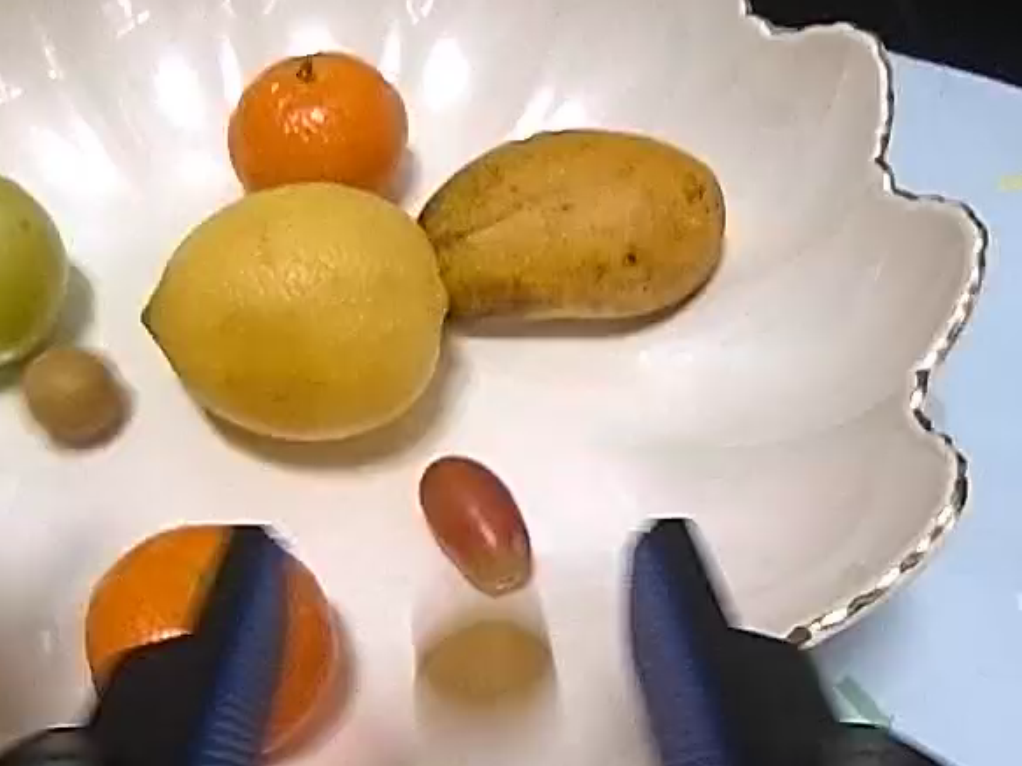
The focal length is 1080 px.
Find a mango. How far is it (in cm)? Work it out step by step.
Pixel: (577, 225)
Endpoints: (572, 130), (572, 328)
Size in the image = 328 - 130 = 198 px
Actual size ≈ 4.7 cm
Depth = focal length * actual size / size in the image = 1080 * 4.7 / 198 = 25.6 cm
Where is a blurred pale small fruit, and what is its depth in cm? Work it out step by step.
Pixel: (482, 658)
Endpoints: (419, 676), (550, 656)
Size in the image = sqrt((550 - 419)^2 + (676 - 656)^2) = 133 px
Actual size ≈ 2.6 cm
Depth = focal length * actual size / size in the image = 1080 * 2.6 / 133 = 21.1 cm
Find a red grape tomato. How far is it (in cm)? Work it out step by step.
Pixel: (477, 524)
Endpoints: (444, 458), (511, 593)
Size in the image = sqrt((511 - 444)^2 + (593 - 458)^2) = 151 px
Actual size ≈ 3.1 cm
Depth = focal length * actual size / size in the image = 1080 * 3.1 / 151 = 22.2 cm
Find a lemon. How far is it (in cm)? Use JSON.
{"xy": [302, 311], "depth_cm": 20.9}
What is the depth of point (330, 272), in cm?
21.0
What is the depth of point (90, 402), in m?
0.24
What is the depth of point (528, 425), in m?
0.24
